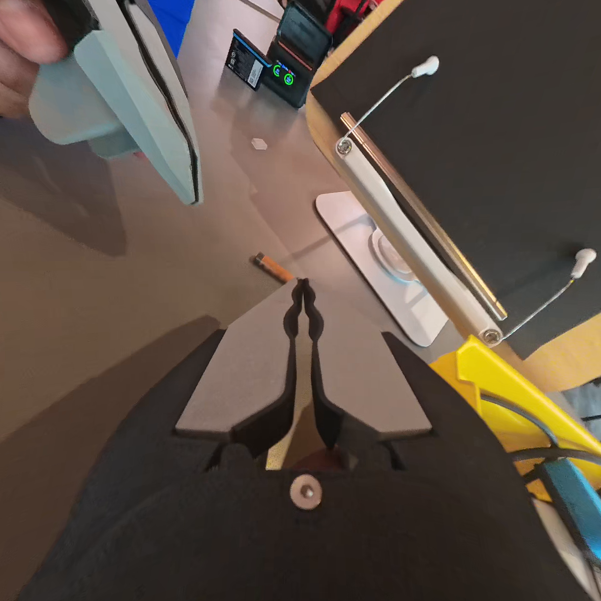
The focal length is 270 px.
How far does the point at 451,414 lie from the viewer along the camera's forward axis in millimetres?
67

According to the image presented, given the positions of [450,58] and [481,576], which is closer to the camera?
[481,576]

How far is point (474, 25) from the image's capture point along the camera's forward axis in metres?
0.207

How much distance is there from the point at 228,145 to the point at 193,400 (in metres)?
0.300

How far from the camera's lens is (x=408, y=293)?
0.345m

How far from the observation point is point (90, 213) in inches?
7.15

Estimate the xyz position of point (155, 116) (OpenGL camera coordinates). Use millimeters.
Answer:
(-63, 79, -120)

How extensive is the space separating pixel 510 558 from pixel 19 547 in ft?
0.539

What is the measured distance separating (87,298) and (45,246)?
0.039 meters

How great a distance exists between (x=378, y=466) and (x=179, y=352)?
0.479ft

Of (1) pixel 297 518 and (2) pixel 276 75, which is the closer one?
(1) pixel 297 518

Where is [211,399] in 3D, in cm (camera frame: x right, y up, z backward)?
(-2.3, -2.6, -7.1)

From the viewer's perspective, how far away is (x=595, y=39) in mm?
191

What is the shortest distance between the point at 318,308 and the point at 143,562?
0.082m

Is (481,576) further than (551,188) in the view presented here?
No

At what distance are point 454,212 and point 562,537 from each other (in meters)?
0.231

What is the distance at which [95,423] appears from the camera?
13.3cm

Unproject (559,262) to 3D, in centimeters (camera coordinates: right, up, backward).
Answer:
(20.0, 2.9, -20.6)

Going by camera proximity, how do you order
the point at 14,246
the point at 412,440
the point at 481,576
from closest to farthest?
the point at 481,576, the point at 412,440, the point at 14,246

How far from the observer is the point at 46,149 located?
0.611 feet

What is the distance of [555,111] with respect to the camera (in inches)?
7.83

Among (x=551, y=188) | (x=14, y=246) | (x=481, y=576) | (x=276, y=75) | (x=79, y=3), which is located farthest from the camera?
(x=276, y=75)

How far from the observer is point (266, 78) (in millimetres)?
406
